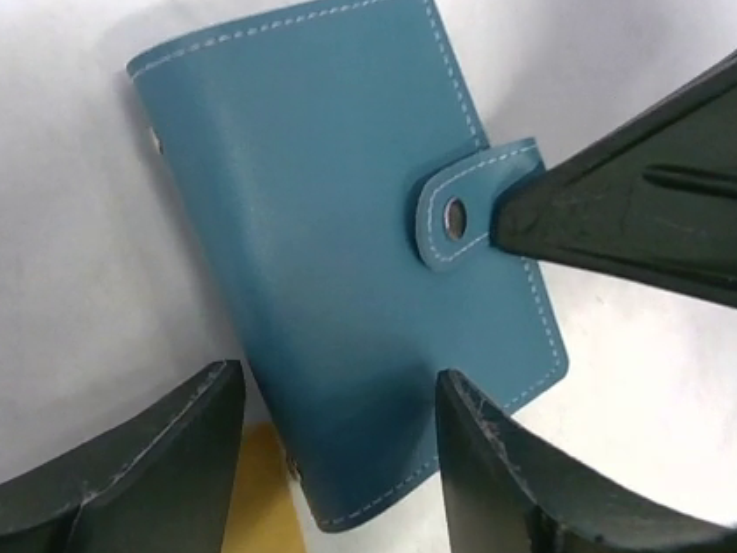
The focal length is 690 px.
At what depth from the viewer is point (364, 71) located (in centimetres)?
14.8

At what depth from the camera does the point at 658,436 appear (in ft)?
0.866

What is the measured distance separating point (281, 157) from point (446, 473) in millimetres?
69

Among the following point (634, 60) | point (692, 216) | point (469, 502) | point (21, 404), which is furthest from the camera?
point (634, 60)

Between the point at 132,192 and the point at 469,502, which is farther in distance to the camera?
the point at 132,192

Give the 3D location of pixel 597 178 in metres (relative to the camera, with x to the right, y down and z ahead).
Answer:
(0.050, -0.021, 0.152)

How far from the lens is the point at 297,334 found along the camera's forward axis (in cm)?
13.7

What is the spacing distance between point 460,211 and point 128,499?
0.100 metres

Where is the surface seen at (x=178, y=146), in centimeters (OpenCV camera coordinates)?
(-3.6, -2.4, 13.0)

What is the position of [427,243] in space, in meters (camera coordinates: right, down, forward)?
(0.013, -0.007, 0.150)

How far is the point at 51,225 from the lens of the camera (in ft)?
0.431

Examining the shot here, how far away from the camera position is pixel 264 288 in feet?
0.440

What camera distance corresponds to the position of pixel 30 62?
0.130 metres

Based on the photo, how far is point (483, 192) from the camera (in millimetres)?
159

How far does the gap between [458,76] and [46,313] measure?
0.104 metres

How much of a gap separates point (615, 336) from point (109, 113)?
0.185 meters

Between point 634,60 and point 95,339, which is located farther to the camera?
point 634,60

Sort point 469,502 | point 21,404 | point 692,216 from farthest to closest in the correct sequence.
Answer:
1. point 692,216
2. point 21,404
3. point 469,502

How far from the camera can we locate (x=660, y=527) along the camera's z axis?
0.222ft

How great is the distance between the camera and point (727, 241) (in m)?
0.147

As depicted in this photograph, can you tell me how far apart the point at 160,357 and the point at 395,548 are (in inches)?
3.34

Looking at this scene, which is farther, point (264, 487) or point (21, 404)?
point (264, 487)

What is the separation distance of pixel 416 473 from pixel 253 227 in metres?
0.065
